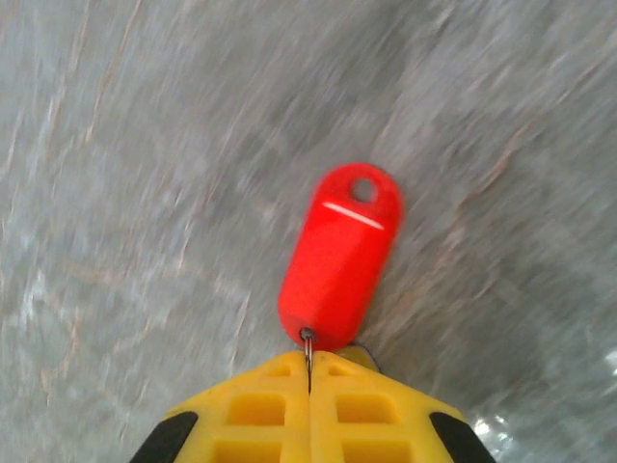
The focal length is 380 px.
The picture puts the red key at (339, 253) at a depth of 88 mm.
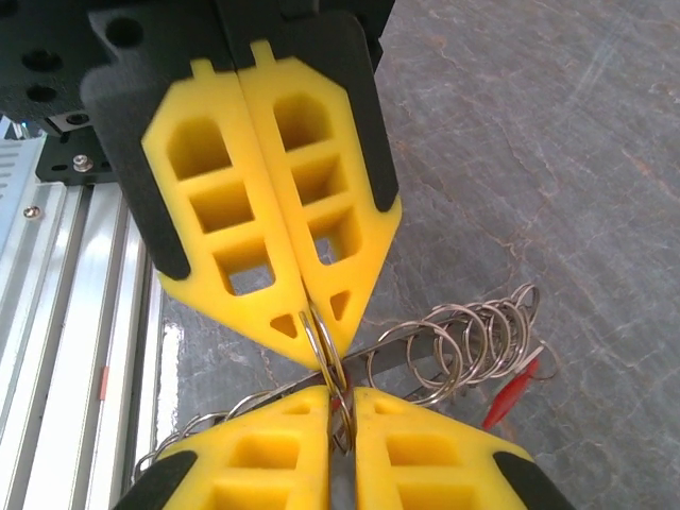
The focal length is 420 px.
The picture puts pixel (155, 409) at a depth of 228 mm.
